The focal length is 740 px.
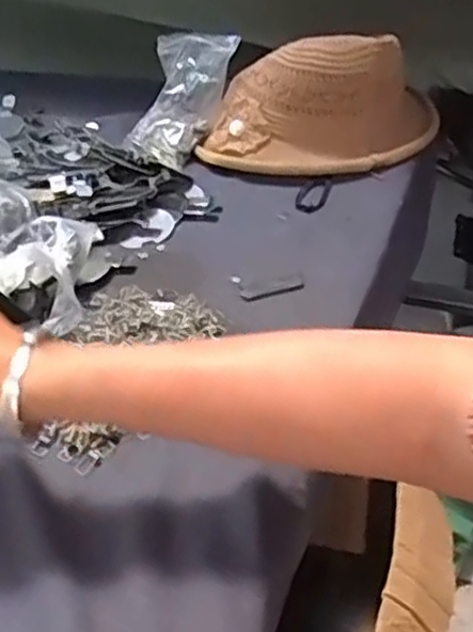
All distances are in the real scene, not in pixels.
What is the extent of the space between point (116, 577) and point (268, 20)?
2.086ft

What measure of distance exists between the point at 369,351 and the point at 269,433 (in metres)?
0.065

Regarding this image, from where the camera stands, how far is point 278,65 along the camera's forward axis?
72.7cm

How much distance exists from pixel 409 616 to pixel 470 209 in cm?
66.9

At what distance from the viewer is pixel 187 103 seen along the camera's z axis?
0.776 m

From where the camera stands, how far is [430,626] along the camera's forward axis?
680 mm

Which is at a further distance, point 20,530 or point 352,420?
point 20,530

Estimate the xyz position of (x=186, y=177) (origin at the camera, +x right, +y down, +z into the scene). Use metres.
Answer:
(-0.049, -0.137, 0.731)

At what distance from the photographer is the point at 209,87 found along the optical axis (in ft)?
2.531

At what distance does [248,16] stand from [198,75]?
4.70 inches

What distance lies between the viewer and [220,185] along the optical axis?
2.395 ft

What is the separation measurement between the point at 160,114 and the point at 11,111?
0.231 metres

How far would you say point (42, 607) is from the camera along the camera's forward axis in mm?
402

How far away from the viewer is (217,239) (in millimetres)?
663

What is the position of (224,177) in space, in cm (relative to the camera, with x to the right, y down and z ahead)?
(-1.2, -13.9, 73.7)

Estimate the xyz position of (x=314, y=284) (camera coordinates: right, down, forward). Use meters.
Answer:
(0.064, -0.026, 0.604)

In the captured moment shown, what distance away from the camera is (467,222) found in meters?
1.149

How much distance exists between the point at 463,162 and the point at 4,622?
1507mm

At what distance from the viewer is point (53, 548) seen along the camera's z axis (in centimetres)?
43.1

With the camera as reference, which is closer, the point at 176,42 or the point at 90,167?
the point at 90,167

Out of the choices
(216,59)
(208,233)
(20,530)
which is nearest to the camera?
(20,530)

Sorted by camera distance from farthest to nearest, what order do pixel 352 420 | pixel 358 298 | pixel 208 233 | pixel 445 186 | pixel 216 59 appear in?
pixel 445 186
pixel 216 59
pixel 208 233
pixel 358 298
pixel 352 420

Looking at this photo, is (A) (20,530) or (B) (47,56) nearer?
(A) (20,530)
